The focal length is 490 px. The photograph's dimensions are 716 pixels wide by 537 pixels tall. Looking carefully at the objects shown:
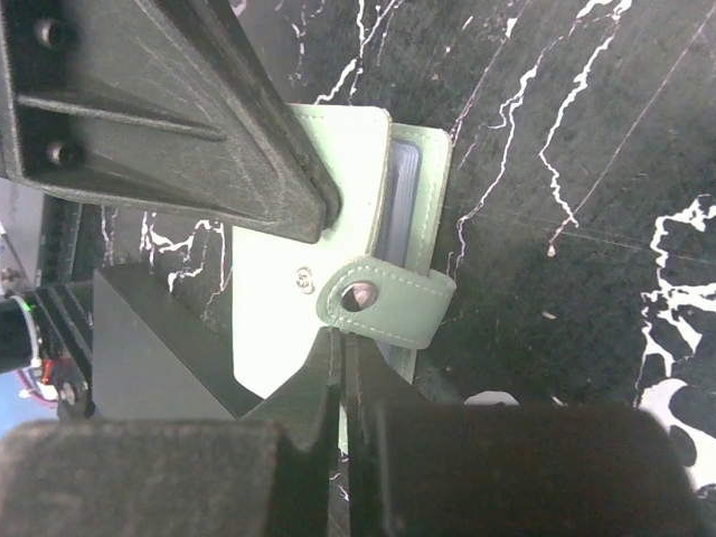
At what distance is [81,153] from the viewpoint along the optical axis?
0.133 metres

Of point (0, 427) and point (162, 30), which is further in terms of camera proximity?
point (0, 427)

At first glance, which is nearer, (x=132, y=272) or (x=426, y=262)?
(x=426, y=262)

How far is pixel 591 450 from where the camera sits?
3.3cm

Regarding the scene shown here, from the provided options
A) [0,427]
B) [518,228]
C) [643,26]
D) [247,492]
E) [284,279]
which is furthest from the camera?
[0,427]

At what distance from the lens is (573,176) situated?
0.122 m

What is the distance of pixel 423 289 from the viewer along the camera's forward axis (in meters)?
0.135

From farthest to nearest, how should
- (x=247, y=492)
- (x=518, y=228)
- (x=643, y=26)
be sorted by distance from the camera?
(x=518, y=228) > (x=643, y=26) > (x=247, y=492)

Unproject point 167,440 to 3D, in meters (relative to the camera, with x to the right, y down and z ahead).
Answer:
(-0.013, 0.012, 0.033)

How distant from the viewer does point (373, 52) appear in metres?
0.154

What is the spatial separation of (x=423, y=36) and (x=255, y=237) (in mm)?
81

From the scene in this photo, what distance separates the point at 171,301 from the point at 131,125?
0.485ft

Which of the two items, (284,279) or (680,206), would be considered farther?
(284,279)

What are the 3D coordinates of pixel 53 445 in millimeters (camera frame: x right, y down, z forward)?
(-21, 12, 33)

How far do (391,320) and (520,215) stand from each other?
46mm

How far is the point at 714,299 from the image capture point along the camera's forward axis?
0.353 feet

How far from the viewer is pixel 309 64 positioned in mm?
171

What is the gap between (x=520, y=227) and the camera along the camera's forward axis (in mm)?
133

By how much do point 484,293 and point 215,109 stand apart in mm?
90

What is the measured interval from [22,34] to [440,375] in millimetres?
146

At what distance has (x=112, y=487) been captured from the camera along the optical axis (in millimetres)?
31

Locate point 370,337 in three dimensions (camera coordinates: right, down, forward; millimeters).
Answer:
(3, 18, 128)

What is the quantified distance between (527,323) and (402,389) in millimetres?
59
